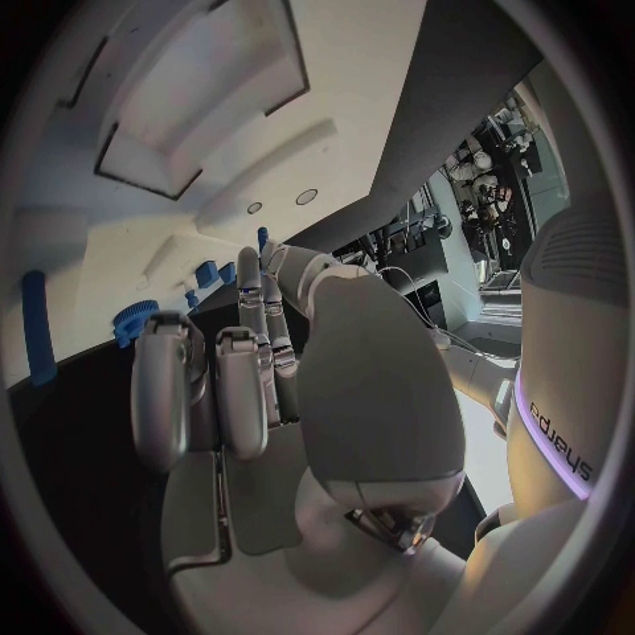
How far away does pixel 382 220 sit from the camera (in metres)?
0.496

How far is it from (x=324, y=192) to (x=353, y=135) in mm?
64

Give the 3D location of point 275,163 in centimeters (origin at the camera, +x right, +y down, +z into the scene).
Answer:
(-2.3, -7.6, 9.4)

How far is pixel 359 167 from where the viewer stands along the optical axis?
151mm

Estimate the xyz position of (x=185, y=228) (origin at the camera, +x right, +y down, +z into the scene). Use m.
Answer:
(-0.094, -0.053, 0.107)

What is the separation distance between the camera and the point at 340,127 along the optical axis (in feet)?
0.303

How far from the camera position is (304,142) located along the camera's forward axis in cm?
8.9

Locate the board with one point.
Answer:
(147, 213)

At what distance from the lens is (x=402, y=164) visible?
0.620 feet

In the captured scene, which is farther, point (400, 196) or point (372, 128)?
point (400, 196)

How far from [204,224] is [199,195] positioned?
23 millimetres

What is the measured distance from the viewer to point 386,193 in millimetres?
281

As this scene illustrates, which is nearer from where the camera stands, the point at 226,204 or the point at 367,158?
the point at 226,204

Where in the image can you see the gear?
(131, 322)

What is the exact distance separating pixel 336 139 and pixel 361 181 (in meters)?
0.107

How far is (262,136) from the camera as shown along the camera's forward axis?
76mm

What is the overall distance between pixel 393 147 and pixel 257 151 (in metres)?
0.149

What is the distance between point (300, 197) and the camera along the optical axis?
0.492ft
